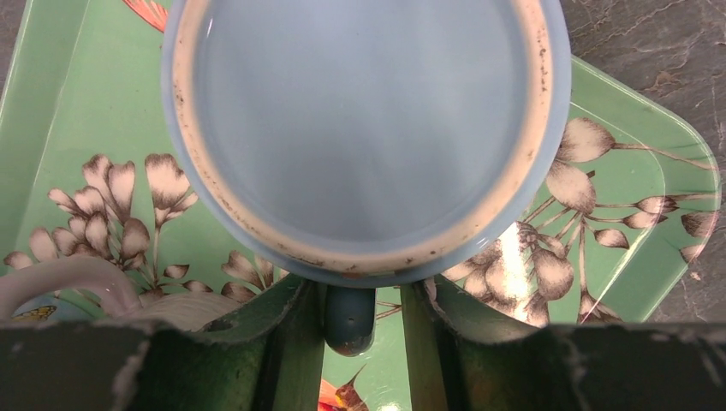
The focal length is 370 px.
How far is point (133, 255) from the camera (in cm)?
19.6
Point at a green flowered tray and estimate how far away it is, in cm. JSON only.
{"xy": [609, 235], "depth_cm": 17.5}
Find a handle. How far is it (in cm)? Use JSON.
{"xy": [348, 324], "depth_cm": 11.5}
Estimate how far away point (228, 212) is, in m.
0.10
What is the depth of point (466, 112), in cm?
9.0
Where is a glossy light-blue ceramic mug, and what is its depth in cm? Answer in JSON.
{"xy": [366, 115], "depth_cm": 9.3}
